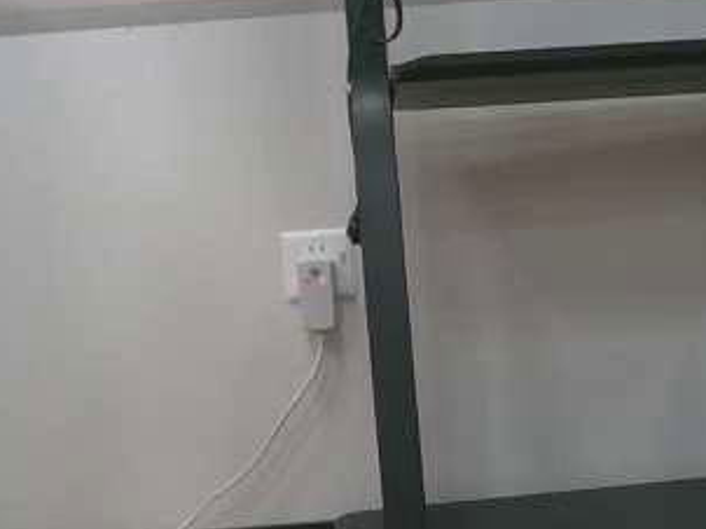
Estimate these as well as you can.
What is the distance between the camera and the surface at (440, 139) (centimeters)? 113.8
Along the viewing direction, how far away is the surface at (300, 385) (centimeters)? 117.2
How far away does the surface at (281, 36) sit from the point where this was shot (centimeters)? 114.3
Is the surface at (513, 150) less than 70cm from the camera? no
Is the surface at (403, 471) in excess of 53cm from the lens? yes
